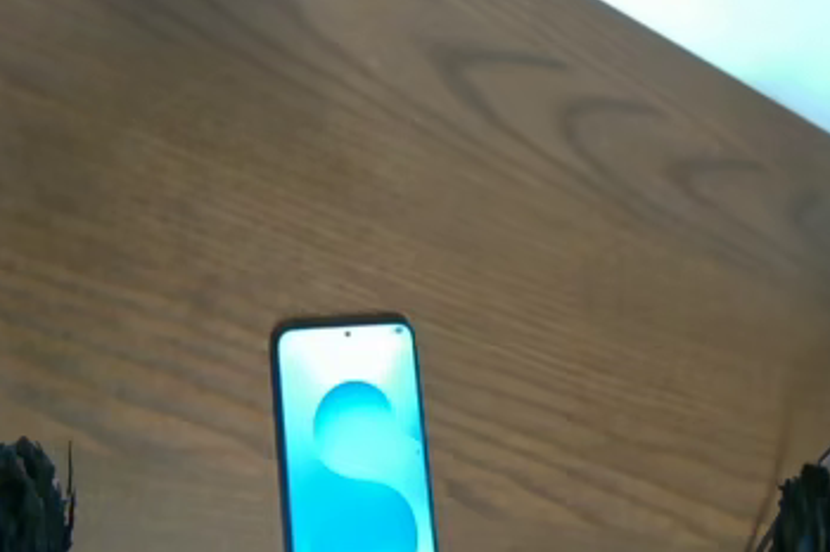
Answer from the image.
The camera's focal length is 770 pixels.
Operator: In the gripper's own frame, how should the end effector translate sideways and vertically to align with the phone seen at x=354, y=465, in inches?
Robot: Left: 1.2 in and down: 7.2 in.
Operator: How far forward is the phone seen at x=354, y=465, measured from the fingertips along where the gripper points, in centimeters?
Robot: 21.0 cm.
